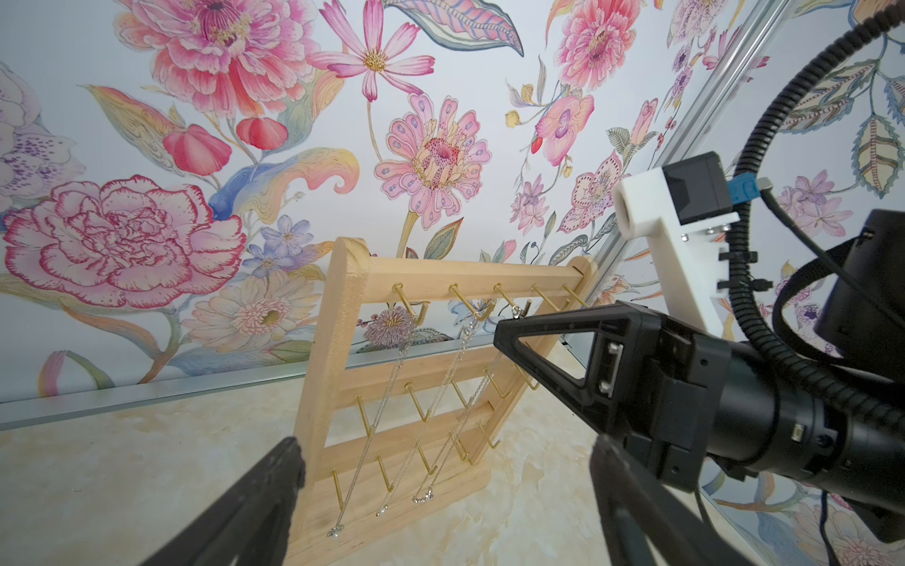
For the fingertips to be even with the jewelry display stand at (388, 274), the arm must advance 9 centimeters.
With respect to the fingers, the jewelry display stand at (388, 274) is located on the left.
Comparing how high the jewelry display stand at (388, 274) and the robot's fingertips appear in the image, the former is higher.
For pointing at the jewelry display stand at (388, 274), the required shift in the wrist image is up.
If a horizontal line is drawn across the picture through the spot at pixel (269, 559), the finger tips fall above it.
